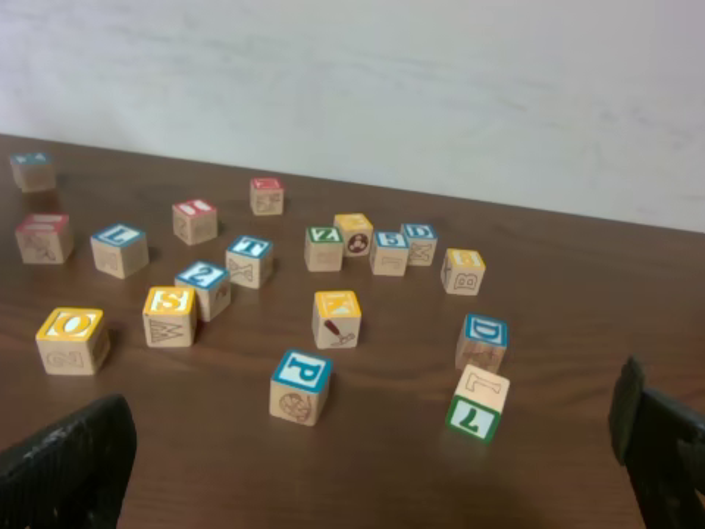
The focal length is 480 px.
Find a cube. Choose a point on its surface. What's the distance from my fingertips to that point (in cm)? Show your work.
Where the fingertips would meet: at (369, 437), depth ≈ 9.5 cm
Cube: at (304, 369), depth ≈ 28.7 cm
Ahead = object depth − fingertip depth = 28.7 − 9.5 = 19.2 cm
Right of the fingertips ≈ -3.9 cm
Down from the fingertips ≈ 2.9 cm
Straight-line distance = √(ahead² + right² + down²) = √(19.2² + (-3.9)² + 2.9²) = 19.8 cm
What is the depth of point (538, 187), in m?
0.615
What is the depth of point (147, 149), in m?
0.595
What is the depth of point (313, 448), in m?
0.277
